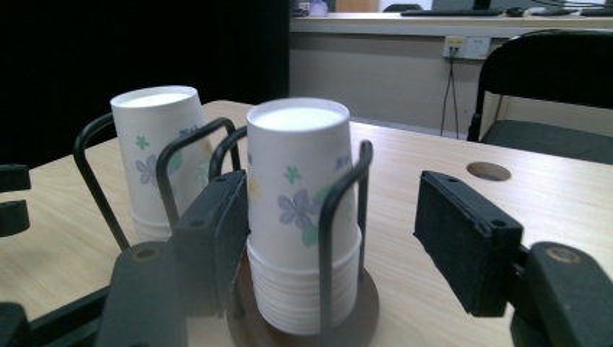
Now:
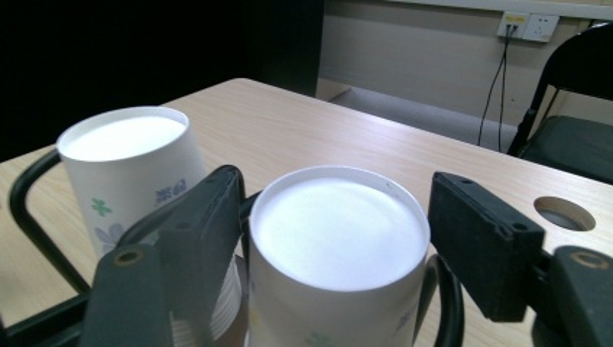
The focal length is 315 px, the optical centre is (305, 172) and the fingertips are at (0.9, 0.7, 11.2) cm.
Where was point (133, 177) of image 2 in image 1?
[164, 119]
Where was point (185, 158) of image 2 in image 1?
[195, 112]
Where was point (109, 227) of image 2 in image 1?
[146, 158]
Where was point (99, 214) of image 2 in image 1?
[140, 149]
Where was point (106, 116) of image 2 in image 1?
[136, 93]
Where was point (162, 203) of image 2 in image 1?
[183, 137]
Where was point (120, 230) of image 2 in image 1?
[154, 159]
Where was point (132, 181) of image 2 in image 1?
[163, 122]
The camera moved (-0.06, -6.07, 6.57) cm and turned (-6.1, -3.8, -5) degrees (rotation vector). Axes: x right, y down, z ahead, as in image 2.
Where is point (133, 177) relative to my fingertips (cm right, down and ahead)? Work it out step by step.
Match in image 1: (164, 119)
Lens distortion: small
Corrected for the turn = (164, 119) rotated by (6.1, 3.8, 5) degrees = (192, 74)
Parallax in y = 74 - 177 = -103 px
Pixels from centre = 74 - 172 = -98 px
Depth = (focal length · move down - pixels from centre · move ahead) / parallax = (315 · (-6.07) - (-98) · 6.57) / (-103) = (-1912.05 - (-643.86)) / (-103) = -1268.19 / (-103) = 12.3 cm
Right of the camera = (x - centre x) · depth / focal length = (133 - 305) · 12.3 / 315 = -6.7 cm
Down from the camera = (y - centre y) · depth / focal length = (177 - 172) · 12.3 / 315 = 0.2 cm
From the fingertips = (right, down, depth) - fingertips = (-6.7, 0.2, 12.3) - (0.9, 0.7, 11.2) = (-7.6, -0.5, 1.1) cm
Would closing now pinch that exact spot? no
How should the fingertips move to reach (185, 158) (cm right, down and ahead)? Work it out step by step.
Match in image 1: (195, 112)
Lens distortion: small
Corrected for the turn = (195, 112) rotated by (6.1, 3.8, 5) degrees = (222, 69)
Parallax in y = 69 - 158 = -89 px
Pixels from centre = 69 - 172 = -103 px
Depth = (focal length · move down - pixels from centre · move ahead) / parallax = (315 · (-6.07) - (-103) · 6.57) / (-89) = (-1912.05 - (-676.71)) / (-89) = -1235.34 / (-89) = 13.9 cm
Right of the camera = (x - centre x) · depth / focal length = (185 - 305) · 13.9 / 315 = -5.3 cm
Down from the camera = (y - centre y) · depth / focal length = (158 - 172) · 13.9 / 315 = -0.6 cm
From the fingertips = (right, down, depth) - fingertips = (-5.3, -0.6, 13.9) - (0.9, 0.7, 11.2) = (-6.2, -1.3, 2.7) cm
Would closing now pinch that exact spot? no
